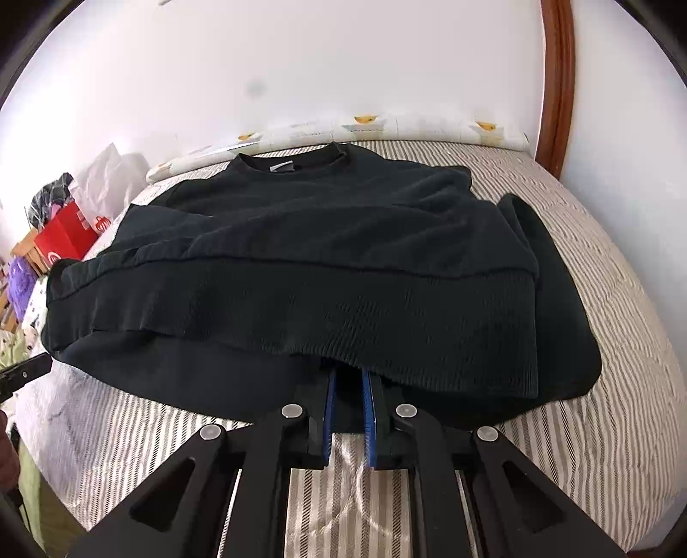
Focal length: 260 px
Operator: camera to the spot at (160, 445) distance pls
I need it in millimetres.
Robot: around 113 millimeters
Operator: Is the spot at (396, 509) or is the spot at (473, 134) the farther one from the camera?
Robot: the spot at (473, 134)
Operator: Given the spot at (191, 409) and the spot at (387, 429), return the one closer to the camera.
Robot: the spot at (387, 429)
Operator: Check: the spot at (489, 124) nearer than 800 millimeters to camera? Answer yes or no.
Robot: yes
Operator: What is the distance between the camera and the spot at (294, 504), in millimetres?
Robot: around 95 millimeters
